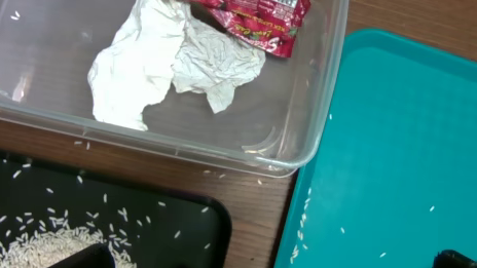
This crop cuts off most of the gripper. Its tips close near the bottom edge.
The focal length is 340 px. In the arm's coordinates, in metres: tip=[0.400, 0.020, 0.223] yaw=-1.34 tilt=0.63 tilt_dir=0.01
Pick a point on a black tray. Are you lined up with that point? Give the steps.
Black tray: pixel (176, 262)
Going straight down, the gripper lands at: (235, 216)
Offset right in the image ~ -0.053 m
Offset up in the image ~ -0.041 m
Image right, in the arm's axes = (cos(yaw), sin(yaw)) = (cos(-1.34), sin(-1.34)) = (0.229, -0.973)
Image up, in the arm's axes = (-sin(yaw), cos(yaw)) = (0.973, 0.229)
Move = offset right * image right + offset up * image up = -0.053 * (0.229, -0.973) + (-0.041) * (0.973, 0.229) = (-0.052, 0.042) m
New position = tip + move = (0.400, 0.020) + (-0.052, 0.042) = (0.348, 0.062) m
Distance to move = sqrt((-0.052)**2 + 0.042**2) = 0.067 m
Lined up (within 0.02 m)? 0.067 >= 0.02, so no
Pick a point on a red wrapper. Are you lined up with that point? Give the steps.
Red wrapper: pixel (258, 4)
Going straight down, the gripper lands at: (235, 216)
Offset right in the image ~ 0.015 m
Offset up in the image ~ 0.199 m
Image right, in the arm's axes = (cos(yaw), sin(yaw)) = (cos(-1.34), sin(-1.34)) = (0.229, -0.973)
Image up, in the arm's axes = (-sin(yaw), cos(yaw)) = (0.973, 0.229)
Move = offset right * image right + offset up * image up = 0.015 * (0.229, -0.973) + 0.199 * (0.973, 0.229) = (0.197, 0.031) m
New position = tip + move = (0.400, 0.020) + (0.197, 0.031) = (0.597, 0.051) m
Distance to move = sqrt(0.197**2 + 0.031**2) = 0.199 m
Lined up (within 0.02 m)? 0.199 >= 0.02, so no
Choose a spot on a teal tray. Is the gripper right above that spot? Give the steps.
Teal tray: pixel (445, 168)
Going straight down, the gripper lands at: (235, 216)
Offset right in the image ~ 0.220 m
Offset up in the image ~ 0.049 m
Image right, in the arm's axes = (cos(yaw), sin(yaw)) = (cos(-1.34), sin(-1.34)) = (0.229, -0.973)
Image up, in the arm's axes = (-sin(yaw), cos(yaw)) = (0.973, 0.229)
Move = offset right * image right + offset up * image up = 0.220 * (0.229, -0.973) + 0.049 * (0.973, 0.229) = (0.098, -0.203) m
New position = tip + move = (0.400, 0.020) + (0.098, -0.203) = (0.498, -0.183) m
Distance to move = sqrt(0.098**2 + (-0.203)**2) = 0.225 m
Lined up (within 0.02 m)? 0.225 >= 0.02, so no
